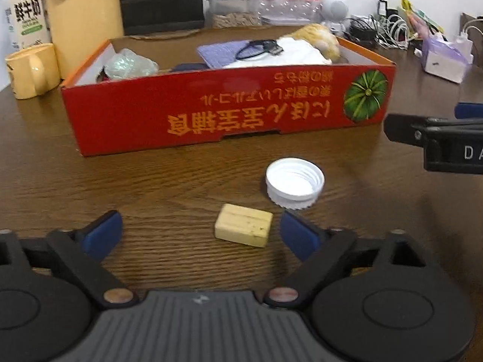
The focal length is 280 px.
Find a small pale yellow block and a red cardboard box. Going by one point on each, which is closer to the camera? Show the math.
Small pale yellow block: at (238, 224), depth: about 15.8 cm
Red cardboard box: at (167, 109), depth: about 23.1 cm
Compare the depths: 15.8 < 23.1
Closer: small pale yellow block
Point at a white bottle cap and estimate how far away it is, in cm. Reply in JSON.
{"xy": [295, 182], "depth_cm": 18.1}
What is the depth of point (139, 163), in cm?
23.7
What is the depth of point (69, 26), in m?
0.414
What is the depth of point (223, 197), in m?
0.197
